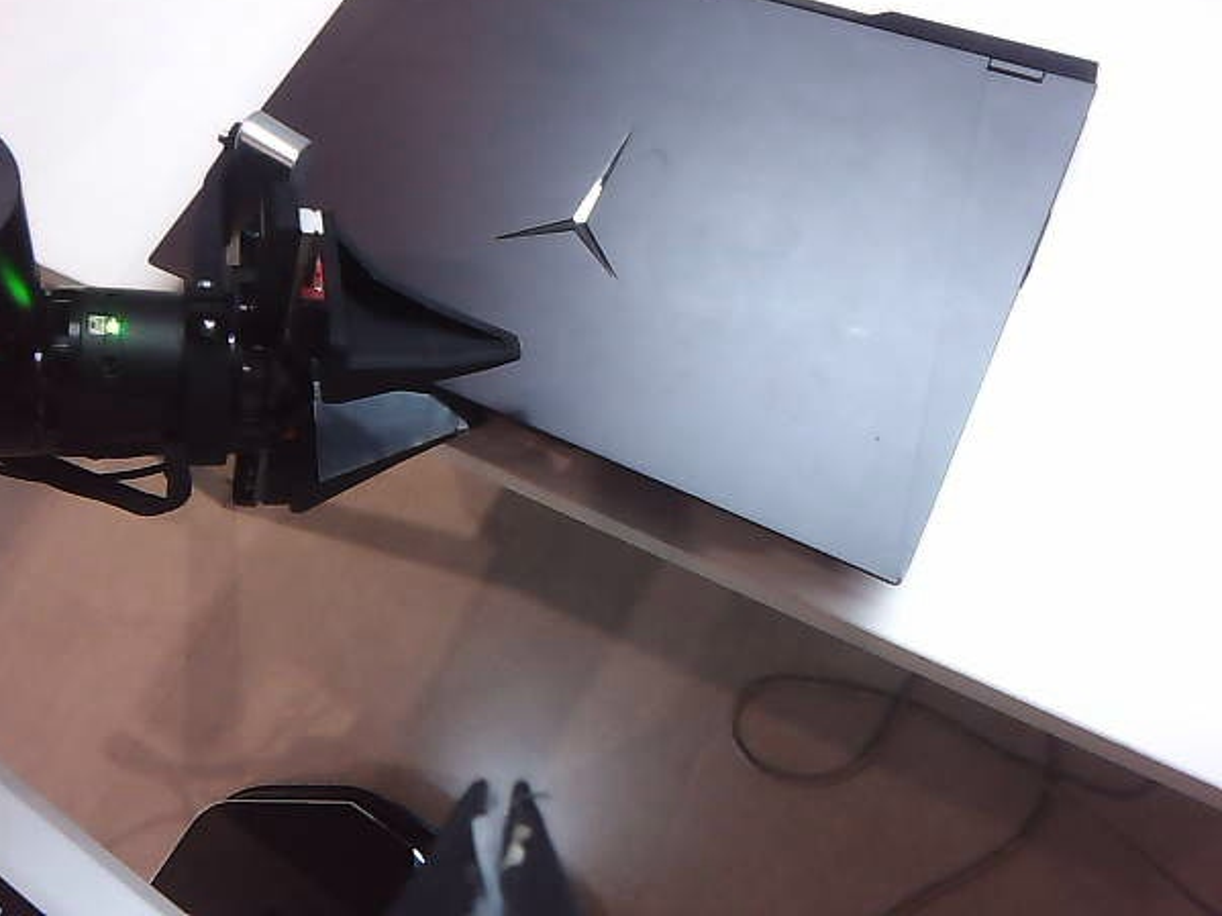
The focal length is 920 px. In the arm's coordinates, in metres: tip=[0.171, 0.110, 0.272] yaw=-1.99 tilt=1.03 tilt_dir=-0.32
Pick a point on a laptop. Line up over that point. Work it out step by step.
Laptop: pixel (747, 213)
Going straight down, the gripper lands at: (721, 887)
Offset right in the image ≈ 0.040 m
Offset up in the image ≈ 0.257 m
Image right, in the arm's axes = (cos(yaw), sin(yaw)) = (cos(-1.99), sin(-1.99)) = (-0.407, -0.913)
Image up, in the arm's axes = (-sin(yaw), cos(yaw)) = (0.913, -0.407)
Move = offset right · image right + offset up · image up = 0.040 · (-0.407, -0.913) + 0.257 · (0.913, -0.407) = (0.218, -0.141) m
Goal = tip + move = (0.171, 0.110) + (0.218, -0.141) = (0.389, -0.031) m
Distance to move = √(0.218² + (-0.141)²) = 0.260 m
Lined up before the move (within 0.02 m)? 0.260 ≥ 0.02, so no
